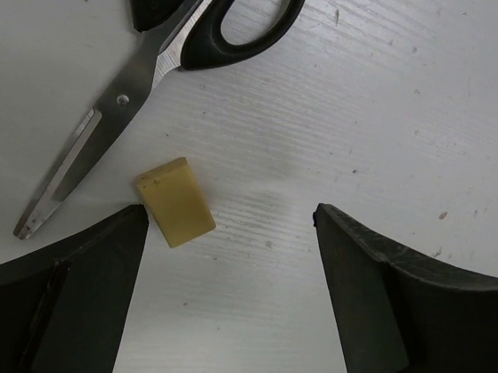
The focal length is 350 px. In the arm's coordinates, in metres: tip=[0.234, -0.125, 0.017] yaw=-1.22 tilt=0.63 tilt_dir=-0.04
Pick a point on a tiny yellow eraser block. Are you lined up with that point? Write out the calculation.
Tiny yellow eraser block: at (170, 190)
Spot straight below the gripper: (223, 200)
Gap right in the picture ≈ -0.024 m
Gap up in the picture ≈ 0.011 m
Picture right, in the arm's axes = (cos(yaw), sin(yaw)) = (cos(-1.22), sin(-1.22)) = (0.344, -0.939)
Picture up, in the arm's axes = (-sin(yaw), cos(yaw)) = (0.939, 0.344)
Move = gap right × picture right + gap up × picture up = -0.024 × (0.344, -0.939) + 0.011 × (0.939, 0.344) = (0.002, 0.026) m
Goal = tip + move = (0.234, -0.125) + (0.002, 0.026) = (0.236, -0.099) m
Length of the move = √(0.002² + 0.026²) = 0.026 m
Lined up (within 0.02 m)? 0.026 ≥ 0.02, so no
